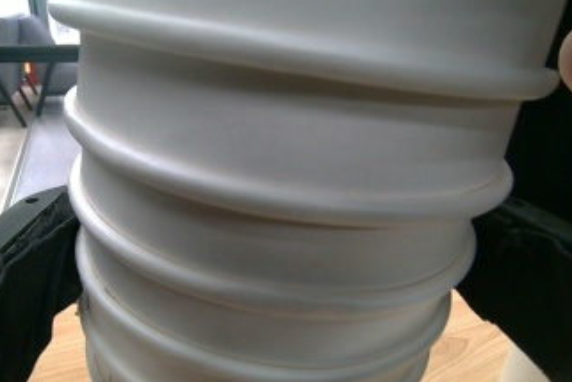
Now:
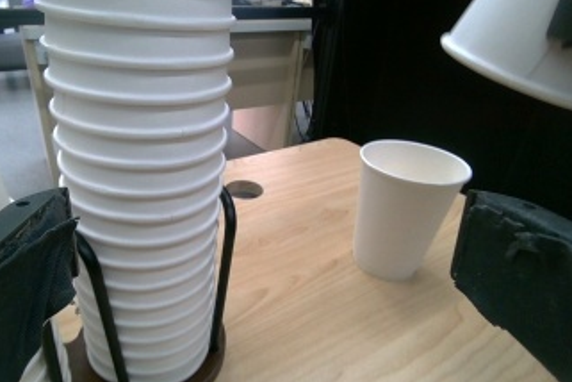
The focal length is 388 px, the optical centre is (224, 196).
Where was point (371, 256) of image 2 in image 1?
out of view
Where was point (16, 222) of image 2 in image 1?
on the gripper
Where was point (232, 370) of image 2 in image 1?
out of view
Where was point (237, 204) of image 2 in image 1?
hidden
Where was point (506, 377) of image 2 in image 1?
out of view
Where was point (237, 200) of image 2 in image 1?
hidden
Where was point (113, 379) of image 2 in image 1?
out of view
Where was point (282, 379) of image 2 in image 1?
out of view
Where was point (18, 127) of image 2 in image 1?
[76, 150]
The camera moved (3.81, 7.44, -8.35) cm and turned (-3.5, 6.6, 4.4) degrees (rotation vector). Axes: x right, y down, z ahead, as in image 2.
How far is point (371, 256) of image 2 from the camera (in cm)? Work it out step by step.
In image 1: out of view, so can't triangulate
Depth by eye ≈ 35.5 cm
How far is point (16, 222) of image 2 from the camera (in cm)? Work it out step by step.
In image 1: it moves with the camera, so can't triangulate
Depth by eye ≈ 7.4 cm
